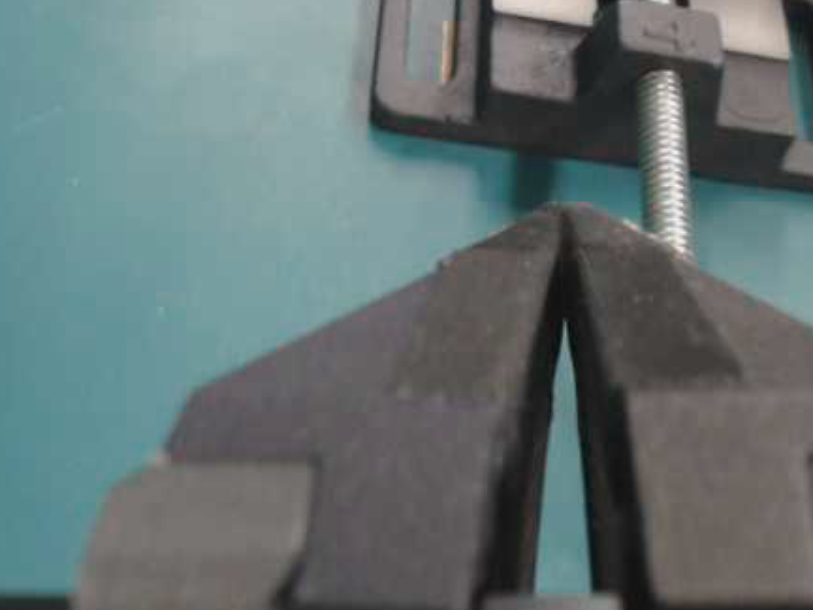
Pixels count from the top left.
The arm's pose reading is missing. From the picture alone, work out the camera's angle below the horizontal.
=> 58 degrees
